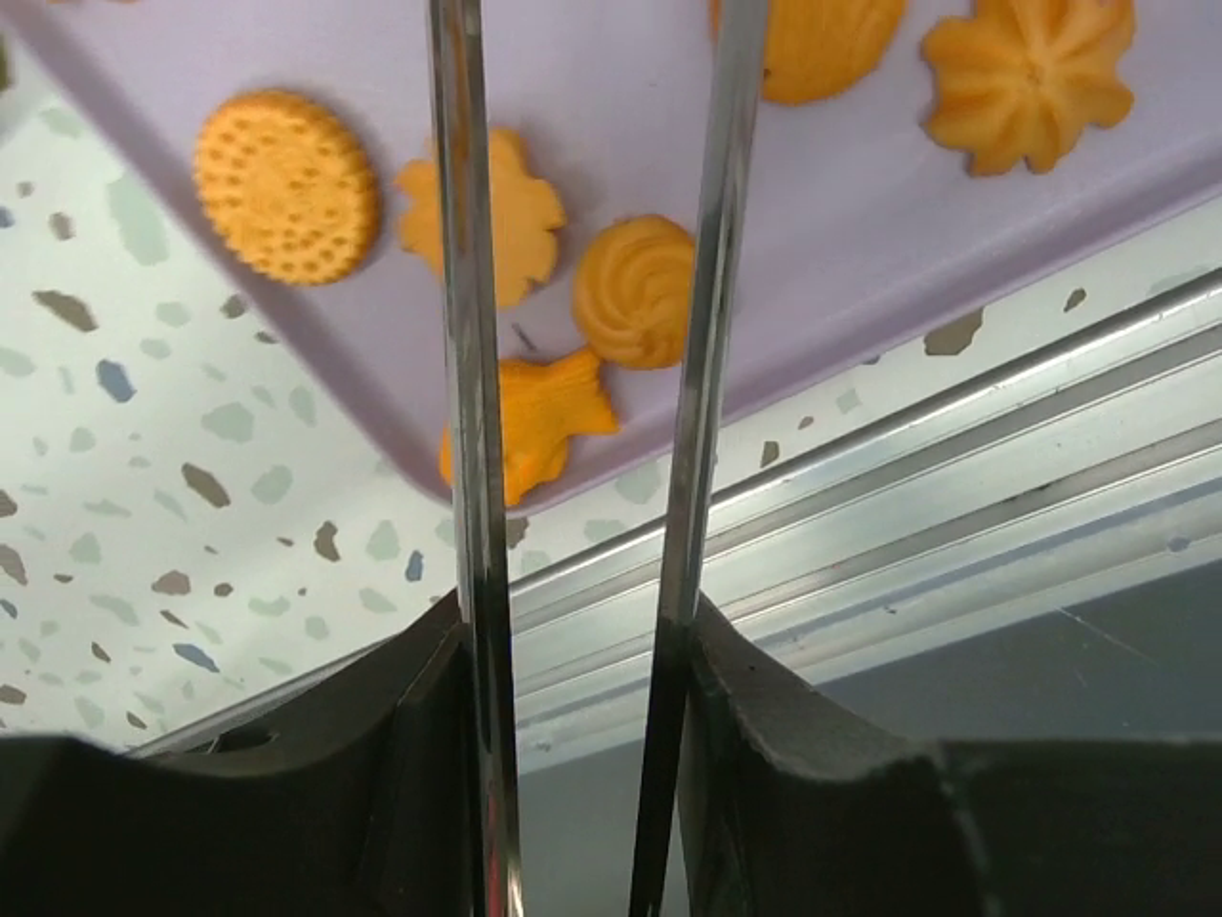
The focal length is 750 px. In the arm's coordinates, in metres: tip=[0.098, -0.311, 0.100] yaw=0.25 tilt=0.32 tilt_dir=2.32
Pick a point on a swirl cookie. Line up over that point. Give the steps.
Swirl cookie: pixel (634, 272)
Spot straight below the gripper: (636, 396)
Error right in the image ≈ 0.000 m
Error up in the image ≈ 0.040 m
Image right, in the arm's axes = (cos(yaw), sin(yaw)) = (cos(0.25), sin(0.25)) = (0.969, 0.247)
Image up, in the arm's axes = (-sin(yaw), cos(yaw)) = (-0.247, 0.969)
Move = error right * image right + error up * image up = 0.000 * (0.969, 0.247) + 0.040 * (-0.247, 0.969) = (-0.010, 0.039) m
New position = tip + move = (0.098, -0.311) + (-0.010, 0.039) = (0.088, -0.272) m
Length of the move = sqrt((-0.010)^2 + 0.039^2) = 0.040 m
Already lined up (within 0.02 m)? 0.040 >= 0.02, so no
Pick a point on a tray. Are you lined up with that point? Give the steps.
Tray: pixel (875, 243)
Spot straight below the gripper: (636, 396)
Error right in the image ≈ 0.060 m
Error up in the image ≈ 0.048 m
Image right, in the arm's axes = (cos(yaw), sin(yaw)) = (cos(0.25), sin(0.25)) = (0.969, 0.247)
Image up, in the arm's axes = (-sin(yaw), cos(yaw)) = (-0.247, 0.969)
Move = error right * image right + error up * image up = 0.060 * (0.969, 0.247) + 0.048 * (-0.247, 0.969) = (0.046, 0.061) m
New position = tip + move = (0.098, -0.311) + (0.046, 0.061) = (0.144, -0.250) m
Length of the move = sqrt(0.046^2 + 0.061^2) = 0.076 m
Lined up (within 0.02 m)? 0.076 >= 0.02, so no
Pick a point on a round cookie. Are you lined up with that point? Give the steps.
Round cookie: pixel (287, 186)
Spot straight below the gripper: (636, 396)
Error right in the image ≈ -0.089 m
Error up in the image ≈ 0.058 m
Image right, in the arm's axes = (cos(yaw), sin(yaw)) = (cos(0.25), sin(0.25)) = (0.969, 0.247)
Image up, in the arm's axes = (-sin(yaw), cos(yaw)) = (-0.247, 0.969)
Move = error right * image right + error up * image up = -0.089 * (0.969, 0.247) + 0.058 * (-0.247, 0.969) = (-0.101, 0.034) m
New position = tip + move = (0.098, -0.311) + (-0.101, 0.034) = (-0.003, -0.277) m
Length of the move = sqrt((-0.101)^2 + 0.034^2) = 0.107 m
Lined up (within 0.02 m)? 0.107 >= 0.02, so no
